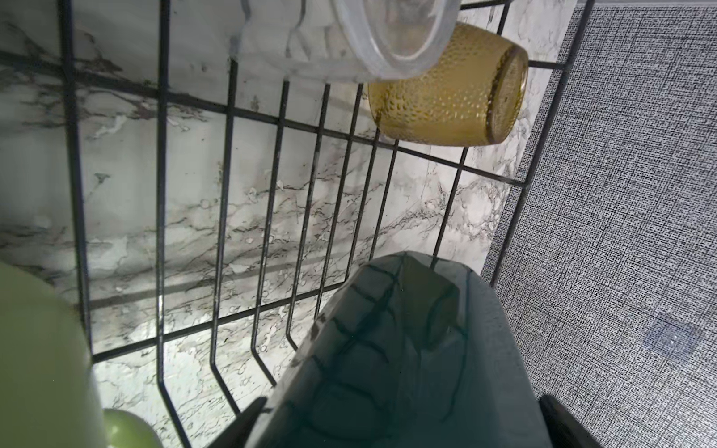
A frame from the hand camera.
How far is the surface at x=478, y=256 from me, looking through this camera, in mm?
565 millimetres.
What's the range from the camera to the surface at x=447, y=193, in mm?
375 millimetres.
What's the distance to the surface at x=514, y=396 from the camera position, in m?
0.069 metres.
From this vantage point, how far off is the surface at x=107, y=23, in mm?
126 millimetres.
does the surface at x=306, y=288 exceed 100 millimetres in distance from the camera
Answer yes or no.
Yes.
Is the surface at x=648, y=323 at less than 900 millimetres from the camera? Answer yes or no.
Yes.
